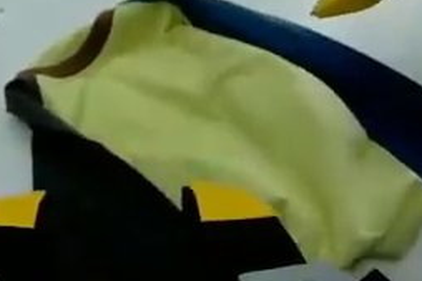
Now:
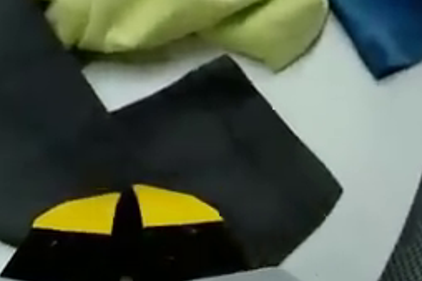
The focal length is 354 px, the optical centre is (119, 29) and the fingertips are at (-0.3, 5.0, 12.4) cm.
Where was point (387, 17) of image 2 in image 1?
out of view
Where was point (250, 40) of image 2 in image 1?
[387, 249]
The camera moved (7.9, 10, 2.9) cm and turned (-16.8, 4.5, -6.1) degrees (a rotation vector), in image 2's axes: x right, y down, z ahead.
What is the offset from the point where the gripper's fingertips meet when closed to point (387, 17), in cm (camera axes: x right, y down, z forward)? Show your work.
Same point in image 1: out of view, so can't triangulate
Depth by eye ≈ 17.4 cm
Right of the camera ≈ 16.8 cm
Down from the camera ≈ -0.7 cm
From the fingertips = (right, down, depth) - fingertips = (16.8, -0.7, 17.4) - (-0.3, 5.0, 12.4) = (17.1, -5.7, 5.0) cm
Would the fingertips close on that exact spot? no
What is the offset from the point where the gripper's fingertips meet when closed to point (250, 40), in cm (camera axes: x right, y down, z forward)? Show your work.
Same point in image 1: (387, 249)
Lens distortion: too large to triangulate
Depth by eye ≈ 15.8 cm
Right of the camera ≈ 6.1 cm
Down from the camera ≈ 0.5 cm
From the fingertips = (right, down, depth) - fingertips = (6.1, 0.5, 15.8) - (-0.3, 5.0, 12.4) = (6.4, -4.5, 3.4) cm
Would the fingertips close on that exact spot? no
